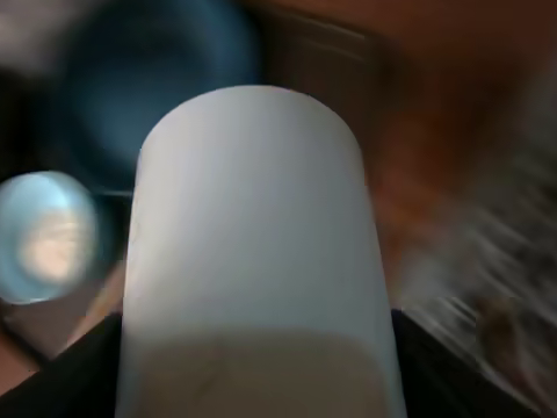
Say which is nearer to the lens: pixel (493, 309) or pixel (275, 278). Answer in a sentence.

It's pixel (275, 278).

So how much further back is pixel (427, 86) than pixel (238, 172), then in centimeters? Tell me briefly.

Roughly 23.0 cm farther from the camera.

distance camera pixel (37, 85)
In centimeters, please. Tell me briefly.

Depth: 38.4 cm.

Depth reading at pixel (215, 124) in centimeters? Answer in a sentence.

I'd estimate 8.8 cm.

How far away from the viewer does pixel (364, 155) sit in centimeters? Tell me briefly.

Maybe 31.6 cm.

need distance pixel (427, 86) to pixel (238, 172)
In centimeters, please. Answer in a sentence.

I get 27.8 cm.

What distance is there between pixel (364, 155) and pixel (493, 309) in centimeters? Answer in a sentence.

My estimate is 14.7 cm.

